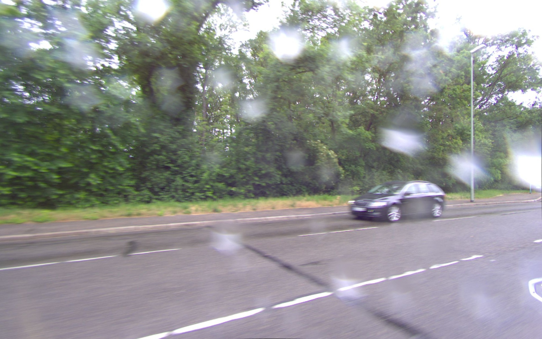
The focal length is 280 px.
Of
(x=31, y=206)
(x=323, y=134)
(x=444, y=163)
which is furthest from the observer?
(x=444, y=163)

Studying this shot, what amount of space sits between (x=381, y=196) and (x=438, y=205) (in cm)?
299

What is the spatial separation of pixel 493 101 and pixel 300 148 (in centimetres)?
2953

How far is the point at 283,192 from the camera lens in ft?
48.1

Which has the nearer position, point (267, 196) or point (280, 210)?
point (280, 210)

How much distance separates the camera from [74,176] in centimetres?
1185

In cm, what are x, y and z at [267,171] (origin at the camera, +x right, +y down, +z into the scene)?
(-32, 1, 1561)

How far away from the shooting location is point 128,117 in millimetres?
11246

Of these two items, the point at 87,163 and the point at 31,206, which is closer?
the point at 31,206

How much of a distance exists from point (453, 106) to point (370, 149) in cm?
712

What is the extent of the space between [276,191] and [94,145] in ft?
28.6

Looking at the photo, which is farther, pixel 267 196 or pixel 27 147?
pixel 267 196

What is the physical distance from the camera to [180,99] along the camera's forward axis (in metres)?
13.6

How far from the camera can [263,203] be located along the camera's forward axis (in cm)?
1232

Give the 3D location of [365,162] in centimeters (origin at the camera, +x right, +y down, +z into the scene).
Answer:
(683, -65, 2049)

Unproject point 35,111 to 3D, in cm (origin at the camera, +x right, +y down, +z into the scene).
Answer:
(-851, -207, 997)

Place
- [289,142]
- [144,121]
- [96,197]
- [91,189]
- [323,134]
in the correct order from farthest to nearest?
[323,134]
[289,142]
[144,121]
[91,189]
[96,197]

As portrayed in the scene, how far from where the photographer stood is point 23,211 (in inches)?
330

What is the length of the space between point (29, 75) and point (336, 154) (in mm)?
15680

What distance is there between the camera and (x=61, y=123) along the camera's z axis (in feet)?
34.2

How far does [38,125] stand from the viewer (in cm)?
994

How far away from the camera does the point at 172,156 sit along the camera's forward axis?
13.5 metres

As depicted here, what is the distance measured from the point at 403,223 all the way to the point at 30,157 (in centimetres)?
1249
